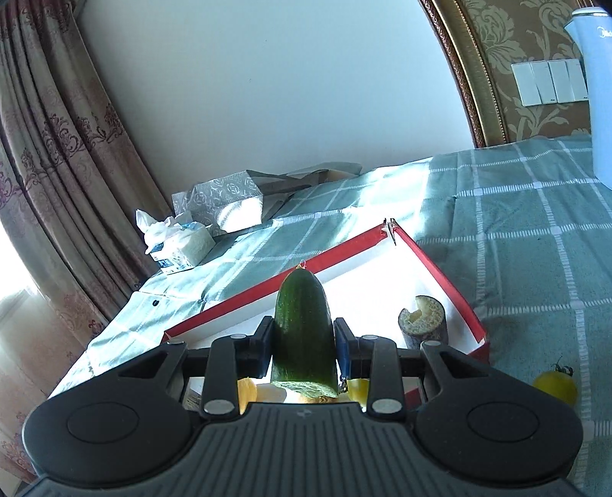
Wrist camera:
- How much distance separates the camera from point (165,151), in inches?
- about 41.0 in
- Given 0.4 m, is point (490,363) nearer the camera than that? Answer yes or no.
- yes
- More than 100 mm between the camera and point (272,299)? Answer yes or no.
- yes
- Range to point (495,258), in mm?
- about 230 mm
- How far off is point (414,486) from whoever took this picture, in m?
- about 0.034 m
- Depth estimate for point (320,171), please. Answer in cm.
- about 60.6 cm
